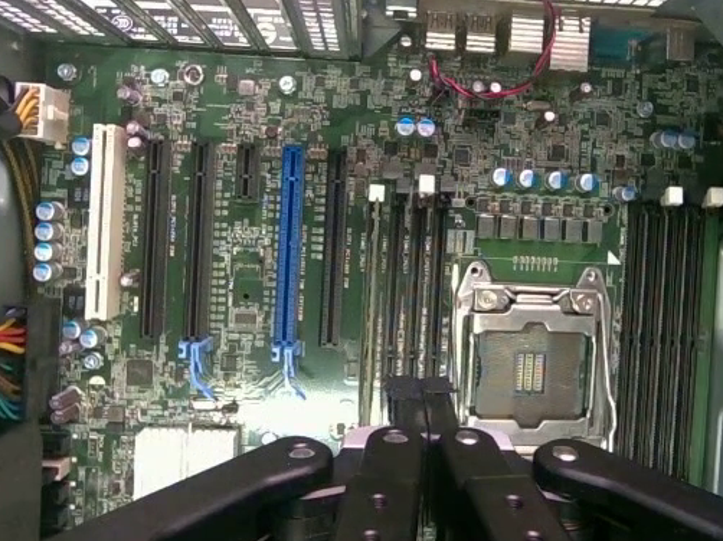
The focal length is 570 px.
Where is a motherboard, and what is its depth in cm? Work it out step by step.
Position in the image: (277, 233)
Edges: (42, 284), (622, 283)
Apparent size = √((622 - 42)² + (284 - 283)²) = 580 px
True size ≈ 27.2 cm
Depth = focal length × true size / apparent size = 570 × 27.2 / 580 = 26.7 cm
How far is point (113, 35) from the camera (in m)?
0.245
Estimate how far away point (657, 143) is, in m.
0.271
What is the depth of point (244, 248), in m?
0.264
